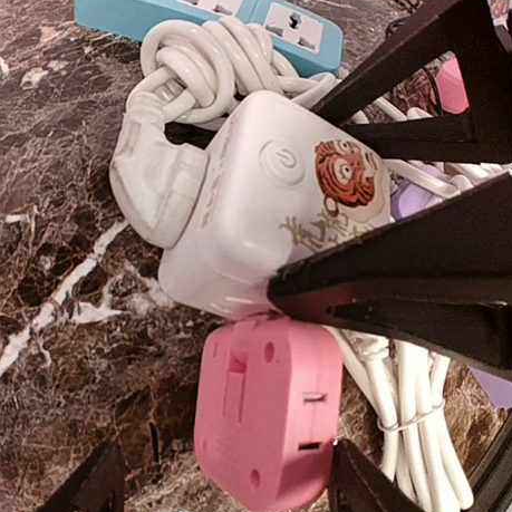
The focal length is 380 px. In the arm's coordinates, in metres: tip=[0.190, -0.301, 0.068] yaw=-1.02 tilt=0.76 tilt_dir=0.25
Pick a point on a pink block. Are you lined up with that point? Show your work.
Pink block: at (271, 374)
Spot straight below the gripper: (216, 451)
Offset right in the picture ~ 0.010 m
Offset up in the picture ~ 0.024 m
Picture right, in the arm's axes = (cos(yaw), sin(yaw)) = (cos(-1.02), sin(-1.02)) = (0.523, -0.852)
Picture up, in the arm's axes = (-sin(yaw), cos(yaw)) = (0.852, 0.523)
Move = offset right * picture right + offset up * picture up = 0.010 * (0.523, -0.852) + 0.024 * (0.852, 0.523) = (0.026, 0.004) m
New position = tip + move = (0.190, -0.301) + (0.026, 0.004) = (0.216, -0.297) m
Length of the move = sqrt(0.026**2 + 0.004**2) = 0.026 m
Lined up (within 0.02 m)? 0.026 >= 0.02, so no
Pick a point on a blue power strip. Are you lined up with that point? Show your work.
Blue power strip: at (309, 39)
Spot straight below the gripper: (216, 451)
Offset right in the picture ~ 0.058 m
Offset up in the picture ~ 0.196 m
Picture right, in the arm's axes = (cos(yaw), sin(yaw)) = (cos(-1.02), sin(-1.02)) = (0.523, -0.852)
Picture up, in the arm's axes = (-sin(yaw), cos(yaw)) = (0.852, 0.523)
Move = offset right * picture right + offset up * picture up = 0.058 * (0.523, -0.852) + 0.196 * (0.852, 0.523) = (0.197, 0.053) m
New position = tip + move = (0.190, -0.301) + (0.197, 0.053) = (0.387, -0.248) m
Length of the move = sqrt(0.197**2 + 0.053**2) = 0.204 m
Lined up (within 0.02 m)? 0.204 >= 0.02, so no
